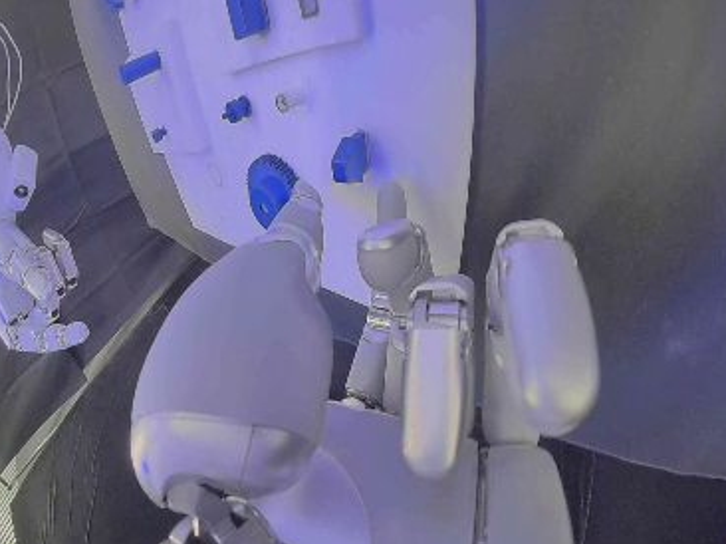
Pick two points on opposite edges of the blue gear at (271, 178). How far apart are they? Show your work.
Real size ≈ 4.2 cm
Edge pixels: (251, 206), (284, 162)
Size in the image = √((284 − 251)² + (206 − 162)²) = 55 px
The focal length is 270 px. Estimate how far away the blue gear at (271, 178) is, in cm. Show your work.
Depth = focal length × real size ÷ size in the image = 270 × 4.2 ÷ 55 = 20.6 cm
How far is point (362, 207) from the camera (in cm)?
17.3
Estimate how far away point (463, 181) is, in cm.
12.2
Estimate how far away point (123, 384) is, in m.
0.810
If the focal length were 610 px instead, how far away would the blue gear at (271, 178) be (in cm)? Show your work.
Depth = focal length × real size ÷ size in the image = 610 × 4.2 ÷ 55 = 46.6 cm
